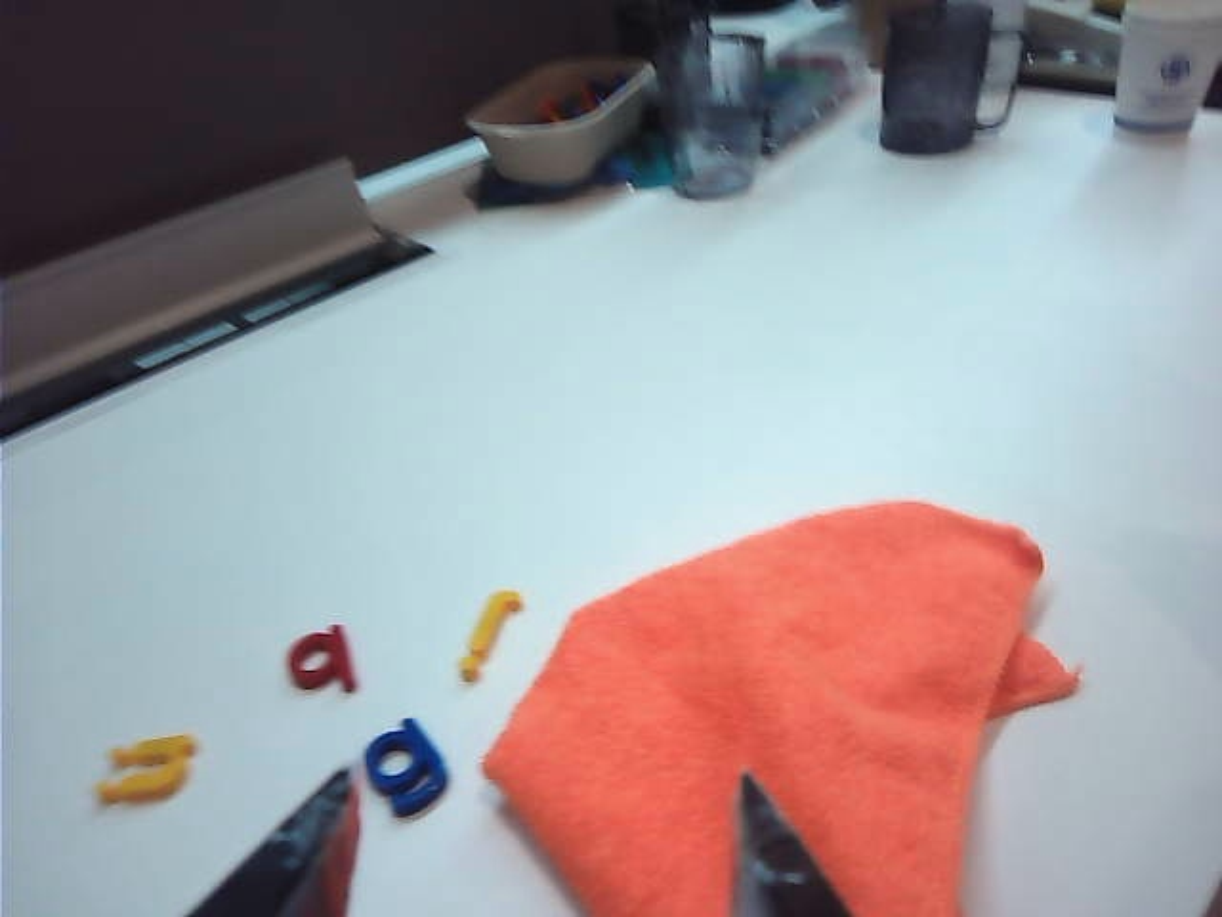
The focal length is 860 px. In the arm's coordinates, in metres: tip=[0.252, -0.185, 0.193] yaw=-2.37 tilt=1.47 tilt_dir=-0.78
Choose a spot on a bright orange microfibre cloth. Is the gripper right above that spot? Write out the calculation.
Bright orange microfibre cloth: at (833, 654)
Where the gripper would land: below the picture
Offset right in the picture: about 0.053 m
Offset up in the picture: about 0.148 m
Picture right, in the arm's axes = (cos(yaw), sin(yaw)) = (cos(-2.37), sin(-2.37)) = (-0.717, -0.697)
Picture up, in the arm's axes = (-sin(yaw), cos(yaw)) = (0.697, -0.717)
Move = offset right * picture right + offset up * picture up = 0.053 * (-0.717, -0.697) + 0.148 * (0.697, -0.717) = (0.065, -0.143) m
Goal = tip + move = (0.252, -0.185) + (0.065, -0.143) = (0.317, -0.328) m
Distance to move = sqrt(0.065^2 + (-0.143)^2) = 0.157 m
Lined up (within 0.02 m)? 0.157 >= 0.02, so no
